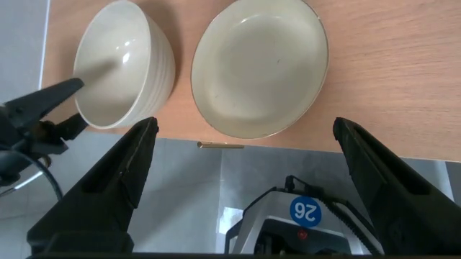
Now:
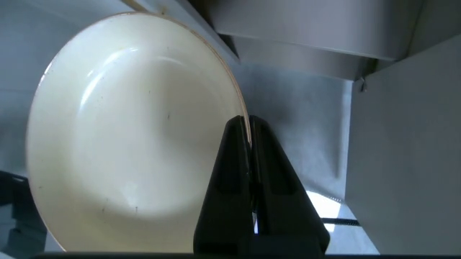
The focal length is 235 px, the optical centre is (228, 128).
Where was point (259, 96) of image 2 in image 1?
[334, 163]
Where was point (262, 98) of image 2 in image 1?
[338, 165]
